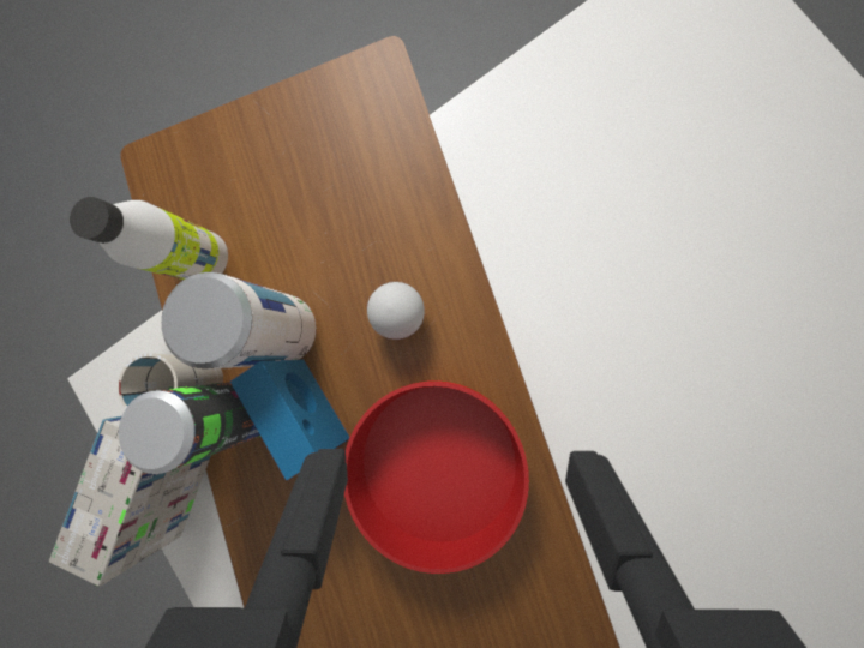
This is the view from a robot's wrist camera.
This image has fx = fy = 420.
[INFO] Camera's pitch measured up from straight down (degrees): 7
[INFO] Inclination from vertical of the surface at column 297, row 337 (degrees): 0
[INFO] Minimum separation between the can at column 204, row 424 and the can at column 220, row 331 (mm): 17
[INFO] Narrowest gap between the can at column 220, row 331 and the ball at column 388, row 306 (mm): 56
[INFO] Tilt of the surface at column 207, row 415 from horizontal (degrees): 90
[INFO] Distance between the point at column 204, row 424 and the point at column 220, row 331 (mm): 62
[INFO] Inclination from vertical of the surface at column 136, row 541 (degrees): 0
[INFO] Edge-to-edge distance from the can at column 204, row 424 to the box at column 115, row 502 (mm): 12
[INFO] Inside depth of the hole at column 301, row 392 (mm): 9
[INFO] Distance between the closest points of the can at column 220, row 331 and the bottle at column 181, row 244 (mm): 53
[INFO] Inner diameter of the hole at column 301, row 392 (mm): 40
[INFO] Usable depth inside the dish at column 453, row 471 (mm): 40
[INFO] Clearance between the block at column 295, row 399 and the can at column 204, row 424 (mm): 5
